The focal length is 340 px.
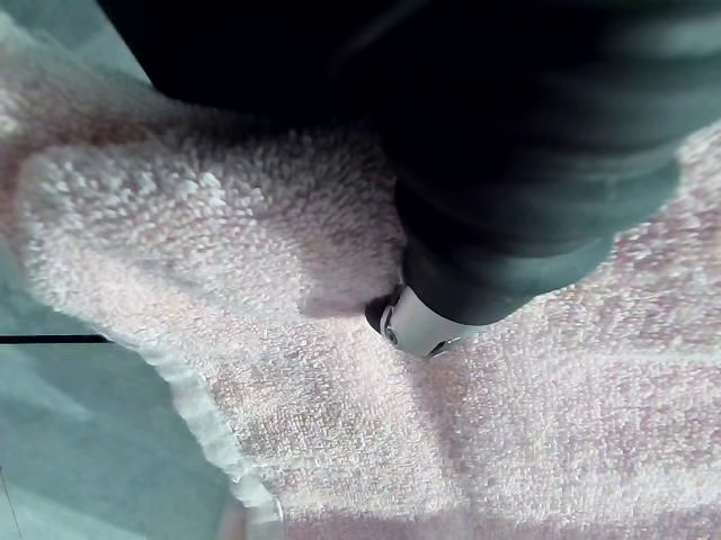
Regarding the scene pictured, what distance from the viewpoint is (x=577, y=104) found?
46 millimetres

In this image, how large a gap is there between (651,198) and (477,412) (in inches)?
3.74

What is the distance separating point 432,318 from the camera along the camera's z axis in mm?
88

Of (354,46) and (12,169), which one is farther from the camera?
(12,169)

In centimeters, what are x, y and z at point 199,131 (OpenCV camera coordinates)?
(-4.8, -4.2, 9.6)

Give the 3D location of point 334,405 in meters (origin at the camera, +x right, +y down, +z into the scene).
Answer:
(-0.014, 0.050, 0.138)

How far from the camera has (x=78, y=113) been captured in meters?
0.099

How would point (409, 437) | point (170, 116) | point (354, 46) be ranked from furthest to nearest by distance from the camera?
point (409, 437) → point (170, 116) → point (354, 46)

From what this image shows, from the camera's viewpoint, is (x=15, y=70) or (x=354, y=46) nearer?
(x=354, y=46)

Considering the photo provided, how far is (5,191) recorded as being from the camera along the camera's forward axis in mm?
105

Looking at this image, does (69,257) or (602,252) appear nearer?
(602,252)

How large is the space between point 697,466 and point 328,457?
0.142m

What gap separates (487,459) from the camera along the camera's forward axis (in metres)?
0.139

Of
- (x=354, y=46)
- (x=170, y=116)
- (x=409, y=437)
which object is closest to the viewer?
(x=354, y=46)

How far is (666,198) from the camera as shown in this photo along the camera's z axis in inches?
2.52

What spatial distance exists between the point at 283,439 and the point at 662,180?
0.152 m

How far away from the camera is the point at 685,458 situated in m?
0.123

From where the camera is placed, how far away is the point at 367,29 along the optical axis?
0.192 ft

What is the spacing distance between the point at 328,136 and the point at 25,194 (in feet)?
0.315

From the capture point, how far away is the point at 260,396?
5.47 inches

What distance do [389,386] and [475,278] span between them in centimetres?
7.4

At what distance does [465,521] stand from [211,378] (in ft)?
0.431

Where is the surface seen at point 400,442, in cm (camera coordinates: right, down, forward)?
(1.3, 6.8, 14.3)
